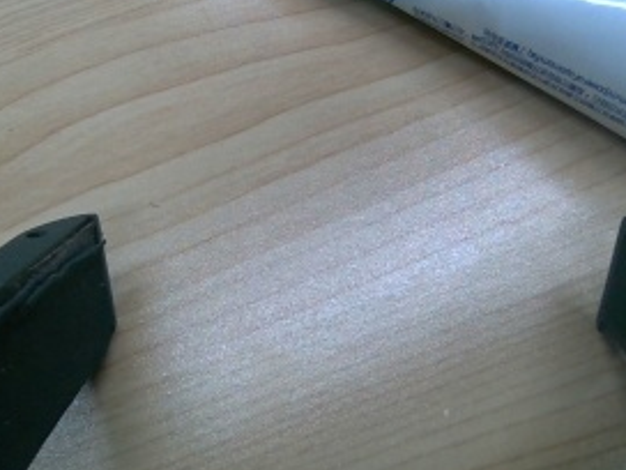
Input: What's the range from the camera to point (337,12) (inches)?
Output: 5.1 in
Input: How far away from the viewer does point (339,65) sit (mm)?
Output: 123 mm
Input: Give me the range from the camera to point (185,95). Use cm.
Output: 11.9 cm
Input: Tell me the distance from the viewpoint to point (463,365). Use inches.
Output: 3.7 in
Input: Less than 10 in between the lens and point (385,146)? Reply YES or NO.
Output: YES
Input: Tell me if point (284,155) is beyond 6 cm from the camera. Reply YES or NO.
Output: YES
